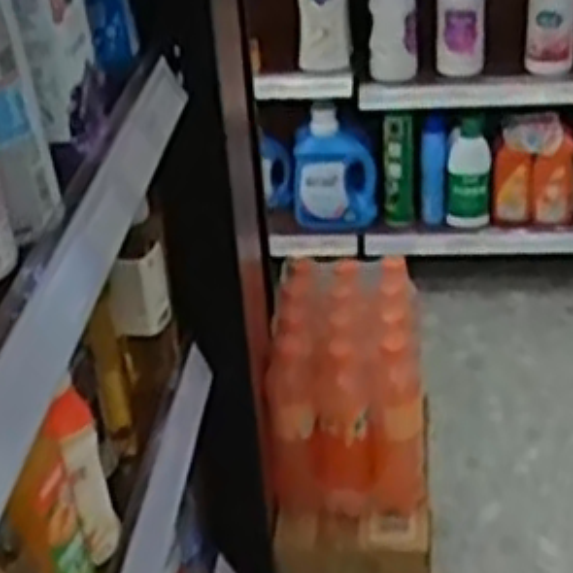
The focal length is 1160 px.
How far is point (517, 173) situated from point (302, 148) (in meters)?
0.523

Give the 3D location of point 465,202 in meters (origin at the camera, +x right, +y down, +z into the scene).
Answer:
(0.441, -0.205, 2.861)

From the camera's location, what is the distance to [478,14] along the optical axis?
263.5cm

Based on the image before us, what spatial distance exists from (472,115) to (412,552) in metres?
1.431

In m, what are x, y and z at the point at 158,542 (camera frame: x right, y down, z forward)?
(-0.131, 0.262, 1.168)

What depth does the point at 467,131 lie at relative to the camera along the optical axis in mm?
2693

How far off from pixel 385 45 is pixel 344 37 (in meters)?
0.095

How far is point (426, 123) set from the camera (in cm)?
269.6

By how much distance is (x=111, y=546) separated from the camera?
3.041 feet

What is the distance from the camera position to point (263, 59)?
8.987ft

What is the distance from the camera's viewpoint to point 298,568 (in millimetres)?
1467

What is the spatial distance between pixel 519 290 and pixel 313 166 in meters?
0.603

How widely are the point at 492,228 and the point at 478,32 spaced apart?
460 millimetres

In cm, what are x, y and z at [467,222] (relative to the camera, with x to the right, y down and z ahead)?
(45.4, -16.0, 290.9)

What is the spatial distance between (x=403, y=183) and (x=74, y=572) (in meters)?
2.060

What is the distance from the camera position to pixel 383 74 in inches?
106.20

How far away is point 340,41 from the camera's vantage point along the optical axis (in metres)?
2.666

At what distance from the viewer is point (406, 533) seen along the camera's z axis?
1.463 metres
